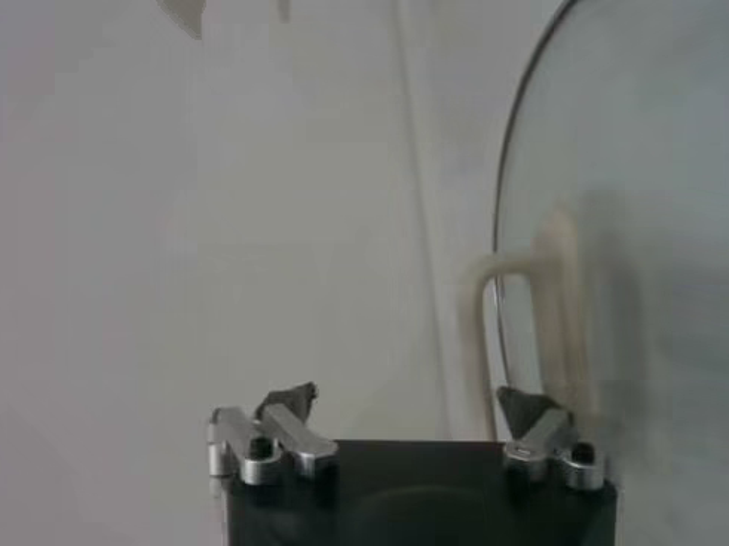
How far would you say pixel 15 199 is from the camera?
0.569 m

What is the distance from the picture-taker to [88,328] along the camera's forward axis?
57.9cm

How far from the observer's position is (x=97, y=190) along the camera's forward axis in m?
0.569

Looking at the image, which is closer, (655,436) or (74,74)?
(655,436)

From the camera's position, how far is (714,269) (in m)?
0.154

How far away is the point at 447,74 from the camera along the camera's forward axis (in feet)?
1.304

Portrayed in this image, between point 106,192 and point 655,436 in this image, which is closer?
point 655,436

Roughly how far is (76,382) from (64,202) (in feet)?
0.681

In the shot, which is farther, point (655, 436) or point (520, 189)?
point (520, 189)

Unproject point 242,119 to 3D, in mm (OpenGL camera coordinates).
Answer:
(-138, 175, -566)

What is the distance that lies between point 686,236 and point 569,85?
9.4 cm

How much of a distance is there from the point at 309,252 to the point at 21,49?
1.273ft

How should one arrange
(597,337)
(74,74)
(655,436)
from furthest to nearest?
(74,74) → (597,337) → (655,436)

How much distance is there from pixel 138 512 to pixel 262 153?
1.479 feet

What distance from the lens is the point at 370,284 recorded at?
22.75 inches

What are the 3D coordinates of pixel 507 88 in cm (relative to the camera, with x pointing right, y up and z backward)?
(8.6, 11.1, -28.9)

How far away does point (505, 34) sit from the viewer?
0.281 metres

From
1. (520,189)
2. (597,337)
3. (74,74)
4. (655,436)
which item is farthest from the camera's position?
(74,74)

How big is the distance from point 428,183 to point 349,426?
0.301 meters

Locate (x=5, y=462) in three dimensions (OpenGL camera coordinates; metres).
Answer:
(-0.420, -0.221, -0.588)

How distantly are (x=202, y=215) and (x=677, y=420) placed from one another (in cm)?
51.2

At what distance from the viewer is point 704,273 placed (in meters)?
0.158

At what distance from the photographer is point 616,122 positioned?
19.0 centimetres
